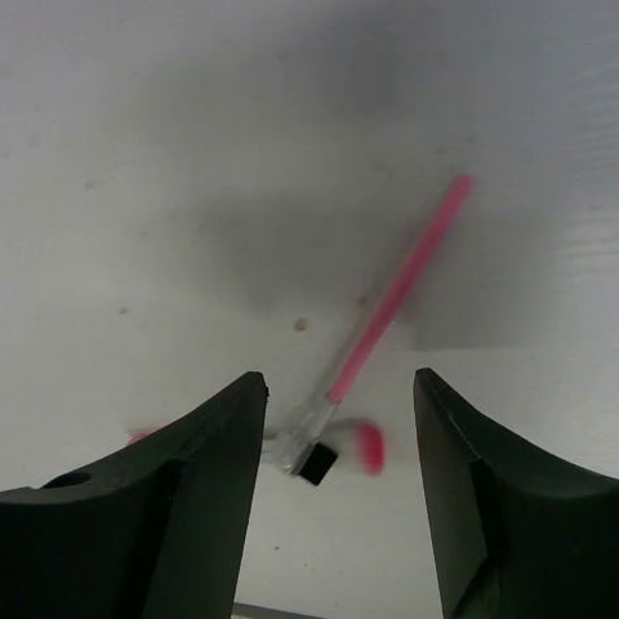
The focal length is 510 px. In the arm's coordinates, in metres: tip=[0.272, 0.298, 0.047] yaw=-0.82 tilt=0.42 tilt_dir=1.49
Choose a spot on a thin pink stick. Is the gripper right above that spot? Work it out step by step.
Thin pink stick: pixel (459, 192)
Spot straight below the gripper: (357, 344)
Gap right in the picture ~ 0.028 m
Gap up in the picture ~ 0.053 m
Picture right, in the arm's axes = (cos(yaw), sin(yaw)) = (cos(-0.82), sin(-0.82)) = (0.682, -0.731)
Picture up, in the arm's axes = (-sin(yaw), cos(yaw)) = (0.731, 0.682)
Move = gap right * picture right + gap up * picture up = 0.028 * (0.682, -0.731) + 0.053 * (0.731, 0.682) = (0.058, 0.016) m
Target = tip + move = (0.272, 0.298) + (0.058, 0.016) = (0.330, 0.314) m
Distance to move = sqrt(0.058**2 + 0.016**2) = 0.060 m
Lined up (within 0.02 m)? 0.060 >= 0.02, so no
